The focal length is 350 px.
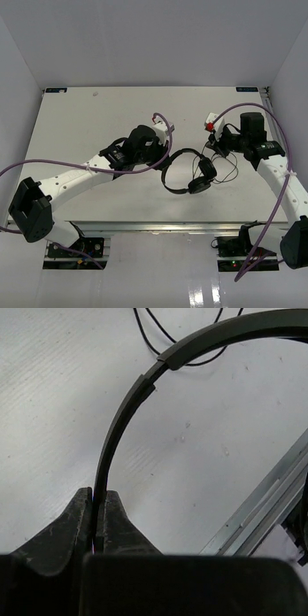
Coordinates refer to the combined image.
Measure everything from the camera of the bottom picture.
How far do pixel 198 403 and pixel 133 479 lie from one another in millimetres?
107

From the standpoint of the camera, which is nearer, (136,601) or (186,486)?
(136,601)

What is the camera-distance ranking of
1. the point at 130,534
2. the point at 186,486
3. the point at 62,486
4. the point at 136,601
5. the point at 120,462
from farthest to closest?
the point at 186,486 → the point at 120,462 → the point at 62,486 → the point at 130,534 → the point at 136,601

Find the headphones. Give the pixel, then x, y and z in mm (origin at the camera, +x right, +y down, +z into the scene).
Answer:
(225, 332), at (23, -41, 114)

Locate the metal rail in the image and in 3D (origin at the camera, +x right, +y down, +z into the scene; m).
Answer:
[269,500], at (0.128, 0.043, 0.407)

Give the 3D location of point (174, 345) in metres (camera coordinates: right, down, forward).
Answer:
(0.007, -0.039, 0.118)

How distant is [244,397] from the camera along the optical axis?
1.288ft

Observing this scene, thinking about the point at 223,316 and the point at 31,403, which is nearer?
the point at 31,403

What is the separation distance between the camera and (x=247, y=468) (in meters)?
0.39

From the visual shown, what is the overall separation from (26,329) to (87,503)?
226 millimetres

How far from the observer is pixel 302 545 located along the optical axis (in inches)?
16.59

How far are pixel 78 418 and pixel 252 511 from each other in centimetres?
21.7

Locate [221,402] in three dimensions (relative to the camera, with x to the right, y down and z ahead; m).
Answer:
(0.071, -0.063, 0.379)

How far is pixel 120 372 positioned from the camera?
0.33 metres

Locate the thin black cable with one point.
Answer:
(150, 312)

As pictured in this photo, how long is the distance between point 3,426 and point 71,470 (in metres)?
0.07

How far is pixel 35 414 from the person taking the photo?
29.1 centimetres

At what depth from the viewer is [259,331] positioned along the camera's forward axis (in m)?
0.11

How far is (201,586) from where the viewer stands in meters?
0.03

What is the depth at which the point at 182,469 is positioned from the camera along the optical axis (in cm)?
35.6
